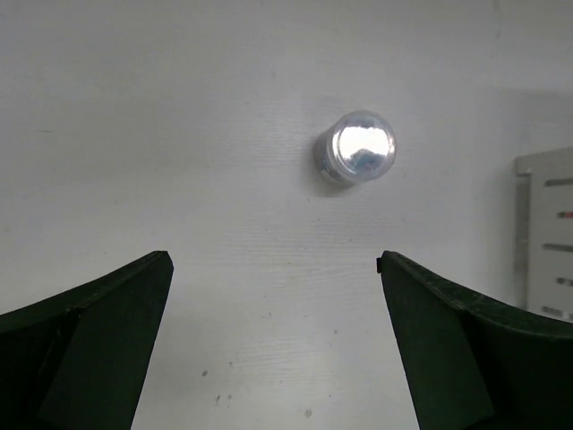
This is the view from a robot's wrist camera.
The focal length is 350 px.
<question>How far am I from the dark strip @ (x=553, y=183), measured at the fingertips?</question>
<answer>32.2cm away.</answer>
